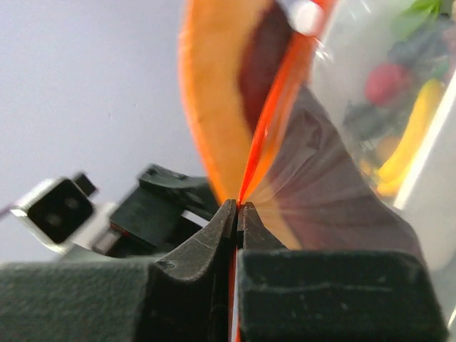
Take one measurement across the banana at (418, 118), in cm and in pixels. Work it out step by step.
True size ≈ 15.4 cm
Endpoints: (385, 182), (439, 81)
Size in pixels = √((439 − 385)² + (182 − 81)²) = 115 px
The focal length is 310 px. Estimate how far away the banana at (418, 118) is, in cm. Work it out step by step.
Depth = focal length × true size ÷ size in pixels = 310 × 15.4 ÷ 115 = 41.5 cm
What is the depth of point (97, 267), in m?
0.032
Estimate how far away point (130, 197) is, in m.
0.255
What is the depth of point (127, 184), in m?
0.635
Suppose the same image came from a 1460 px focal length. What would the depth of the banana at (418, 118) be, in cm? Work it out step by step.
Depth = focal length × true size ÷ size in pixels = 1460 × 15.4 ÷ 115 = 195.5 cm
